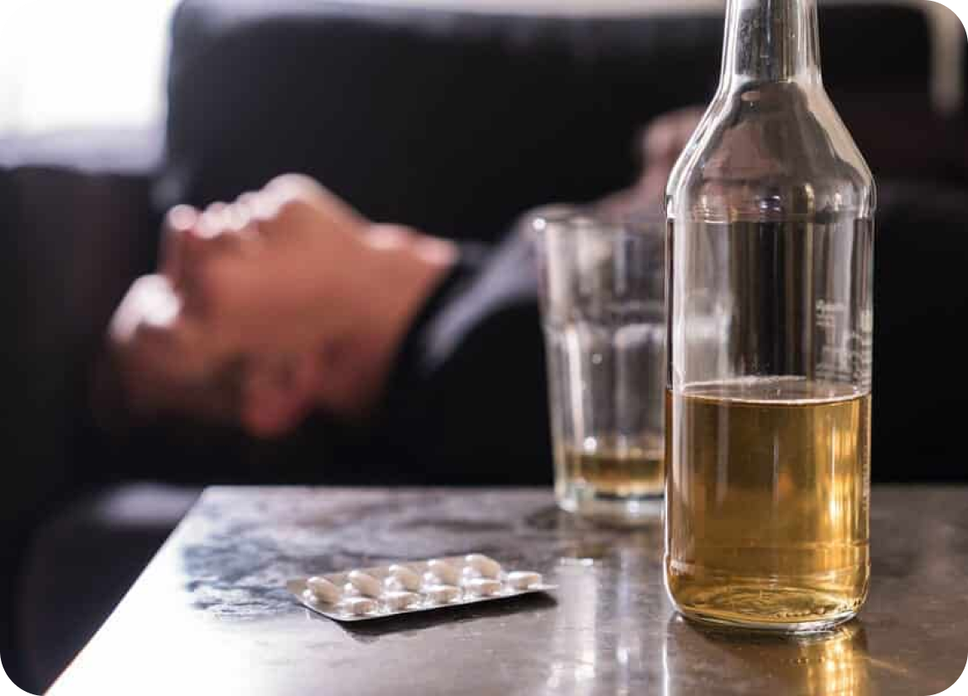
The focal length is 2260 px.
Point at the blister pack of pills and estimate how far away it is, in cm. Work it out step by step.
Pixel: (412, 587)
Opposite edges: (297, 596), (552, 585)
Span in pixels = √((552 - 297)² + (596 - 585)²) = 255 px
Physical span ≈ 9.5 cm
Depth = focal length × physical span / span in pixels = 2260 × 9.5 / 255 = 84.2 cm
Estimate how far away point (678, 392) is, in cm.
82.5
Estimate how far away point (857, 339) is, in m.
0.821
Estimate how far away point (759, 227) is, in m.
0.818
